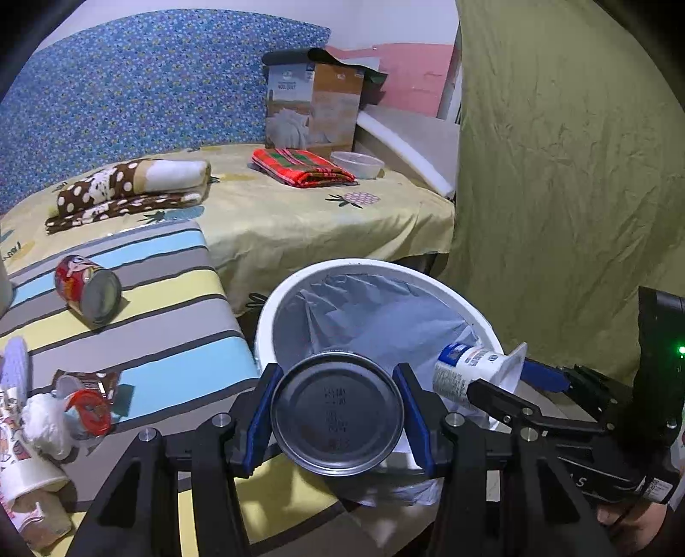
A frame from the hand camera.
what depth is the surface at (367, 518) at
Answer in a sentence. From where the picture was taken, the surface at (367, 518) is about 45.9 centimeters away.
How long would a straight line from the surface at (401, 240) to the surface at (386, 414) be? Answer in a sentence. From the surface at (401, 240) to the surface at (386, 414) it is 70.7 centimeters.
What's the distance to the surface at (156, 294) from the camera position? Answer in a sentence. Judging by eye, the surface at (156, 294) is 21.4 centimeters from the camera.
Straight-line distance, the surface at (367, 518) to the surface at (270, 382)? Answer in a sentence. Going straight from the surface at (367, 518) to the surface at (270, 382) covers 60.6 centimeters.
